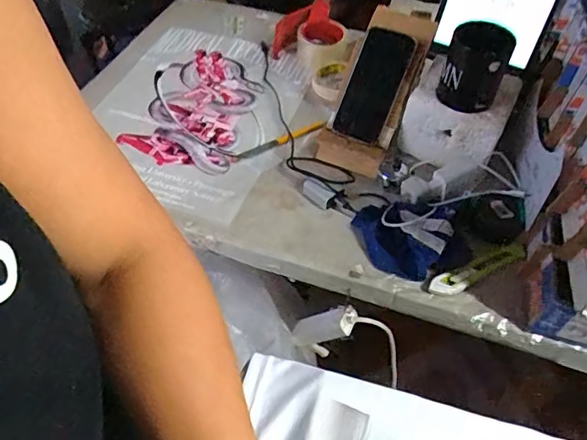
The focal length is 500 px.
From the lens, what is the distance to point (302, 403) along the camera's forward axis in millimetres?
426

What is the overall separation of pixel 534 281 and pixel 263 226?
1.193ft

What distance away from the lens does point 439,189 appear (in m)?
0.717

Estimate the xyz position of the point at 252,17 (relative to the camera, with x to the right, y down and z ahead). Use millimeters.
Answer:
(-90, -444, 1091)

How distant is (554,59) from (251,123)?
48.1 cm

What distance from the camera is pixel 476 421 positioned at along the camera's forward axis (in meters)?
0.413

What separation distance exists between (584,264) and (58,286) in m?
0.529

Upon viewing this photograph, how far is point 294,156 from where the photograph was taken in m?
0.836

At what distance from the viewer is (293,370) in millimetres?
449

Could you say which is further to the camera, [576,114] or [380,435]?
[576,114]

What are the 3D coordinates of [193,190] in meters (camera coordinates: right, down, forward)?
(-0.151, -0.045, 0.750)

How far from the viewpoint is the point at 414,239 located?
0.658m

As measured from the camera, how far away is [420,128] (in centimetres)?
78.0

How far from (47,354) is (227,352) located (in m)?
0.116

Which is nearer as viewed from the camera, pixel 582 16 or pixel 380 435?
pixel 380 435

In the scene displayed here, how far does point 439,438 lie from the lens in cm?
40.2

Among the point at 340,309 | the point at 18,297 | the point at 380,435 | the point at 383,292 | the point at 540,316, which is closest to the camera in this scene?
the point at 18,297

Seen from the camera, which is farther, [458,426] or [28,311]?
[458,426]

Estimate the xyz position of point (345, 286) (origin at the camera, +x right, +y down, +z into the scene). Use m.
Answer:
(0.070, 0.089, 0.673)

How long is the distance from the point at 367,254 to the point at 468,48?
33.0 centimetres

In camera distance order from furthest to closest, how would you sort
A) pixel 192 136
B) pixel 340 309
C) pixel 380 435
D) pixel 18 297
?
pixel 192 136 → pixel 340 309 → pixel 380 435 → pixel 18 297

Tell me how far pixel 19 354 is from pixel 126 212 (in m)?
0.108

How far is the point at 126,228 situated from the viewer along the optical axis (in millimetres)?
304
